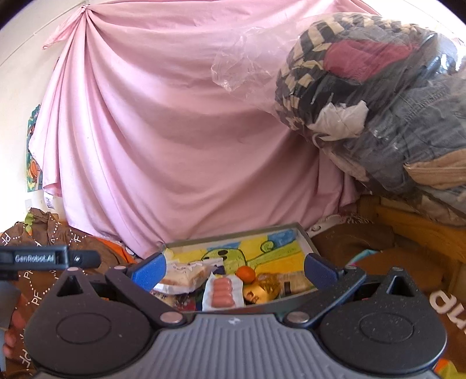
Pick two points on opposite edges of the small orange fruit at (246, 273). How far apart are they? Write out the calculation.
True span ≈ 3.7 cm
Edges: (239, 267), (254, 281)
Span in pixels = √((254 − 239)² + (281 − 267)²) = 21 px
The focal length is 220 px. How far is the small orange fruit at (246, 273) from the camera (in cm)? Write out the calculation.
Distance from the camera = focal length × true span ÷ span in pixels = 220 × 3.7 ÷ 21 = 38.8 cm
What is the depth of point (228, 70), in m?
0.444
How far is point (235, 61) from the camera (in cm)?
42.5
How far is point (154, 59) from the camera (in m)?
0.502
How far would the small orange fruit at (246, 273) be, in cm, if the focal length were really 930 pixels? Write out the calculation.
Distance from the camera = focal length × true span ÷ span in pixels = 930 × 3.7 ÷ 21 = 163.9 cm
